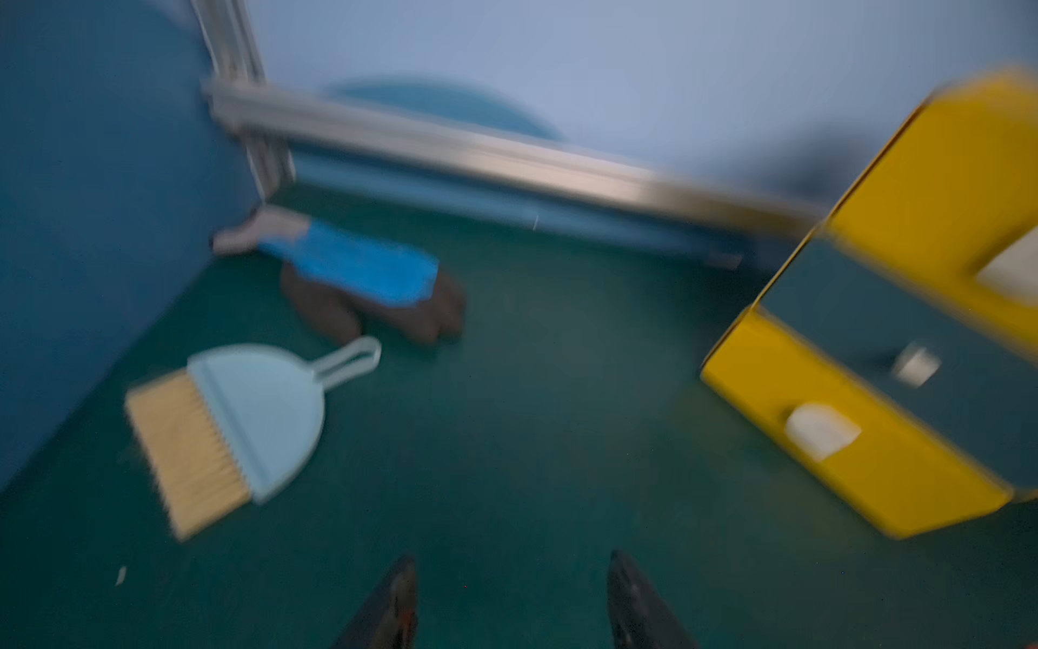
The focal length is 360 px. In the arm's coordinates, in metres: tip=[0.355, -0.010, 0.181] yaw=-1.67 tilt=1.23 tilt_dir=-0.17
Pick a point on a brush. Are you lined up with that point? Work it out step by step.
Brush: at (225, 426)
Spot straight below the gripper: (464, 632)
Error right in the image ≈ -0.165 m
Error up in the image ≈ 0.096 m
Image right, in the arm's axes = (cos(yaw), sin(yaw)) = (cos(-1.67), sin(-1.67)) = (-0.099, -0.995)
Image up, in the arm's axes = (-sin(yaw), cos(yaw)) = (0.995, -0.099)
Move = error right × image right + error up × image up = -0.165 × (-0.099, -0.995) + 0.096 × (0.995, -0.099) = (0.112, 0.155) m
Target = tip + move = (0.355, -0.010) + (0.112, 0.155) = (0.467, 0.145) m
Distance to move = √(0.112² + 0.155²) = 0.191 m
Lined up (within 0.02 m)? 0.191 ≥ 0.02, so no
